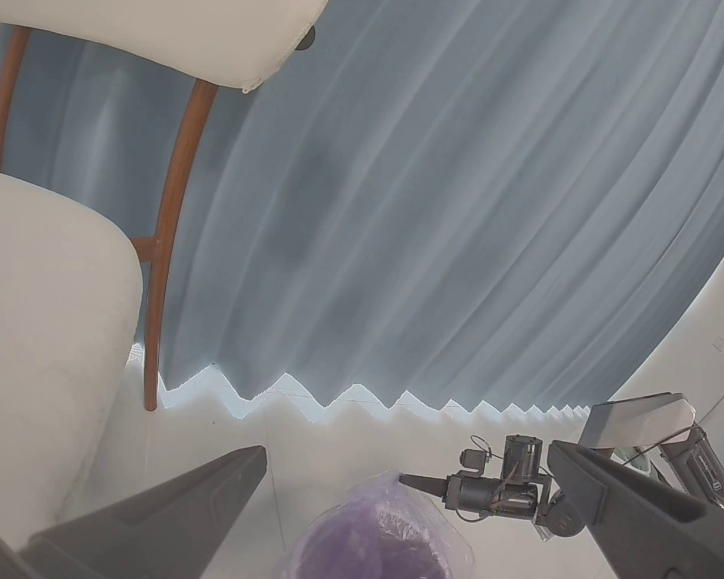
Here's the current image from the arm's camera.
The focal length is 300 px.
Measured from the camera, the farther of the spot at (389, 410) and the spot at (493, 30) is the spot at (389, 410).
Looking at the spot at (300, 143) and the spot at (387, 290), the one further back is the spot at (387, 290).
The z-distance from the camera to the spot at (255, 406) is 710 millimeters.
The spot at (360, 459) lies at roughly 738 millimeters from the camera.
